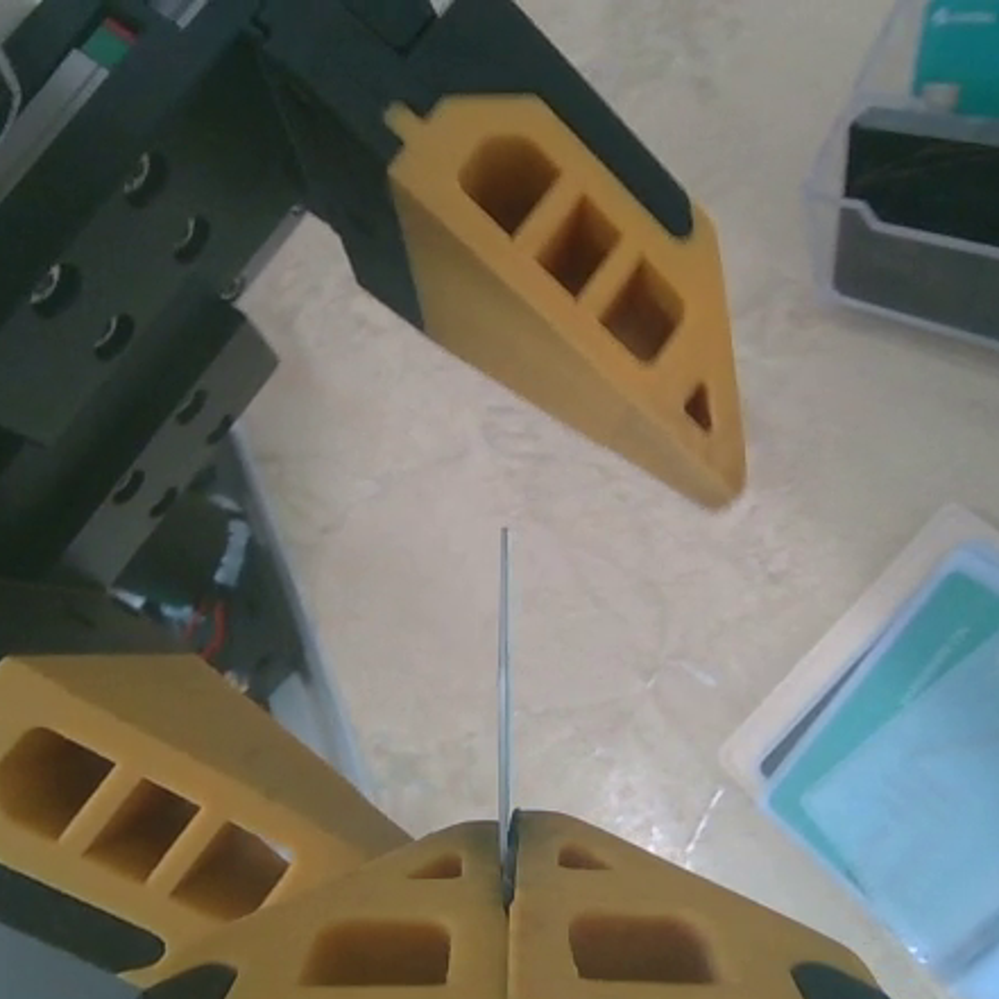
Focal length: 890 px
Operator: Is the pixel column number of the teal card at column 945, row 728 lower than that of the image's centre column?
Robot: no
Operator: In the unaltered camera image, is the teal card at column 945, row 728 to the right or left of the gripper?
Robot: right
